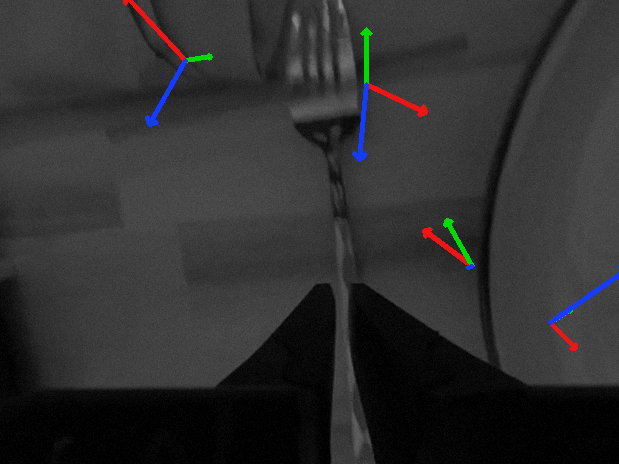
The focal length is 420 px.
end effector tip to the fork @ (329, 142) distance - 0.07 m
